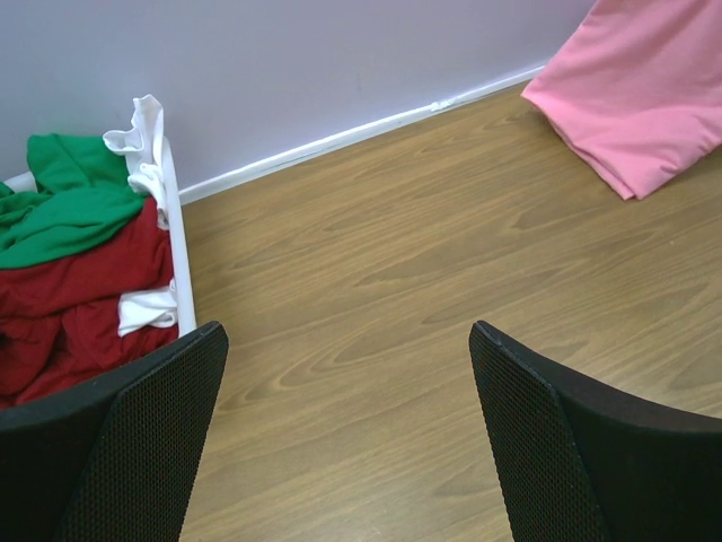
I want to know how far point 84,278 is from the camera. Roughly 0.428 m
I want to know how far point 627,164 is from the camera. Roughly 0.496 m
I want to know how far point 131,186 is from the camera. Roughly 0.489 m
I want to know how far point 592,491 is from the camera. Roughly 0.070 m
I want to know how far point 574,425 is from the camera. Roughly 0.076 m
I want to know how far point 46,263 is from the camera. Roughly 0.426 m
How far does the camera sit from point 598,18? Roughly 0.488 m
How far is point 574,425 located from point 598,18? Roughly 0.564 m
